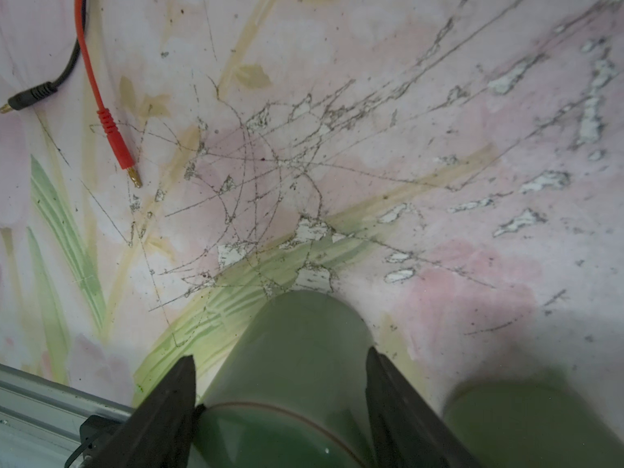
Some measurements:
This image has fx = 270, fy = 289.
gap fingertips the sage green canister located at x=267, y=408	0.014 metres.
